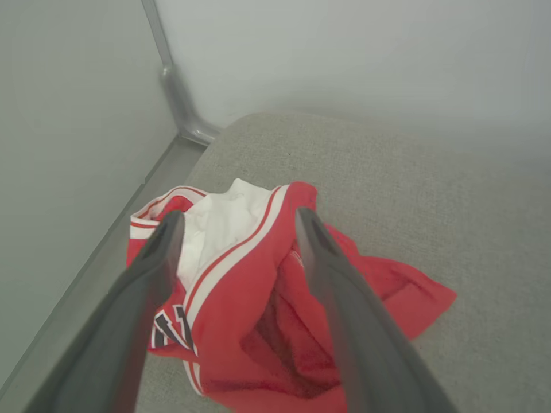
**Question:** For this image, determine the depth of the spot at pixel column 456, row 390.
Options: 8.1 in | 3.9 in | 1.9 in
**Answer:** 8.1 in

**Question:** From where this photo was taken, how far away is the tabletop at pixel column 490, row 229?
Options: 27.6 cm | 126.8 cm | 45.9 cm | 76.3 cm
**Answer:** 27.6 cm

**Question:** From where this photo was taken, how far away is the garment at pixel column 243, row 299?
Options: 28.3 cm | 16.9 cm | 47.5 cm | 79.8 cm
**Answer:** 16.9 cm

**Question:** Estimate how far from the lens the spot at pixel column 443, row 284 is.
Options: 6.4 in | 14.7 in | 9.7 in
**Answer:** 9.7 in

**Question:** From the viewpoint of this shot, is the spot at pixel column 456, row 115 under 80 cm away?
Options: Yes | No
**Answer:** Yes

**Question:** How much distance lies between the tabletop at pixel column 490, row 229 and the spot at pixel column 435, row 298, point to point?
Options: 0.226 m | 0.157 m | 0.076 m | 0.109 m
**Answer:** 0.109 m

